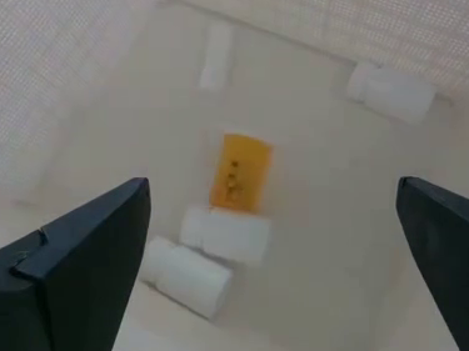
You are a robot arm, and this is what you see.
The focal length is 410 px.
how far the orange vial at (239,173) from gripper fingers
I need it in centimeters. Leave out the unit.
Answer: 25.3
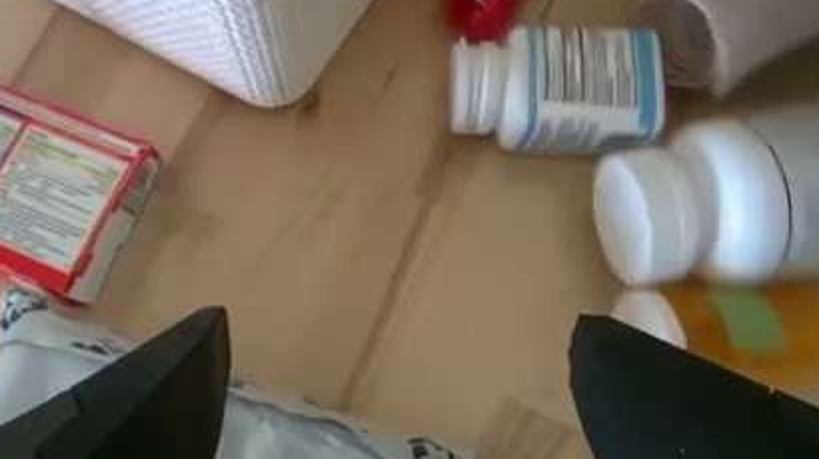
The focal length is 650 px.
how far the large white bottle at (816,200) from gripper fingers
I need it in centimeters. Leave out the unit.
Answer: 21.8
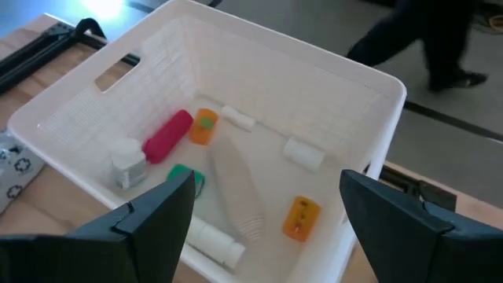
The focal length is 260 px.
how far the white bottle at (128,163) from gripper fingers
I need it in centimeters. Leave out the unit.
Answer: 36.7
